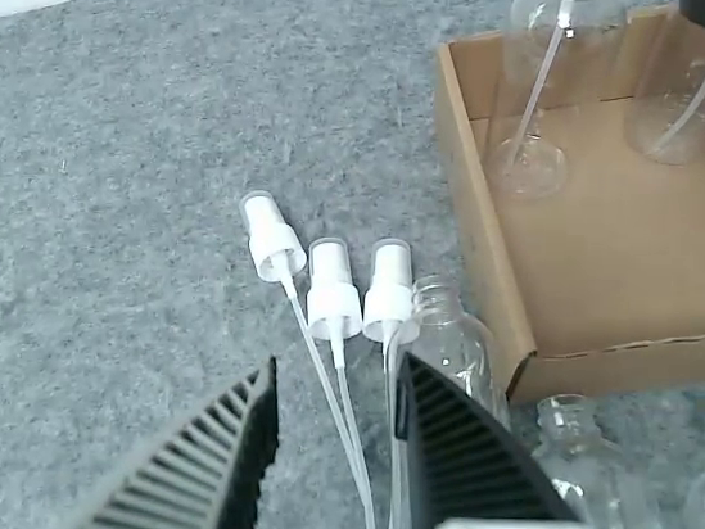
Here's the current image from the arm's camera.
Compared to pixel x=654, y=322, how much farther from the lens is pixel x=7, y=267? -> 54mm
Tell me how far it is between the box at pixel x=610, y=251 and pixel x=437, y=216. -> 81mm
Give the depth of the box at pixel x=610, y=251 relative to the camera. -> 271mm
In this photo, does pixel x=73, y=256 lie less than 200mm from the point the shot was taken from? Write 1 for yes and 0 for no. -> 0
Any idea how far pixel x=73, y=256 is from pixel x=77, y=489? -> 123mm
